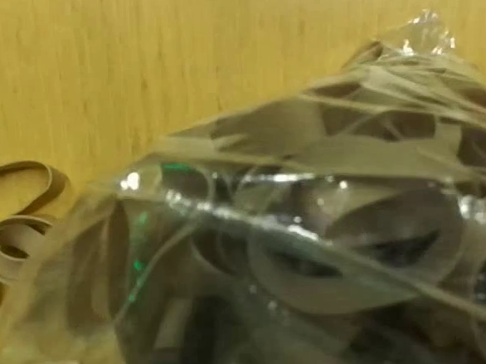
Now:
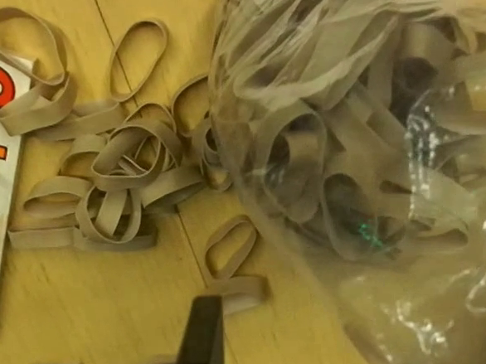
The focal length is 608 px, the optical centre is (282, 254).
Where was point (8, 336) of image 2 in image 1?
out of view
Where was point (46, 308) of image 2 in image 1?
out of view
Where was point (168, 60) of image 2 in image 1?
out of view
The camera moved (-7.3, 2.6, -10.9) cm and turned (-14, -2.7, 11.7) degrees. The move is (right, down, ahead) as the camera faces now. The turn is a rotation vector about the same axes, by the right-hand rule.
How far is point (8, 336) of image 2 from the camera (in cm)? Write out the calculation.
Match in image 1: out of view, so can't triangulate
Depth by eye ~ 46.1 cm
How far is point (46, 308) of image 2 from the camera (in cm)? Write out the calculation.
Match in image 1: out of view, so can't triangulate
Depth by eye ~ 45.1 cm
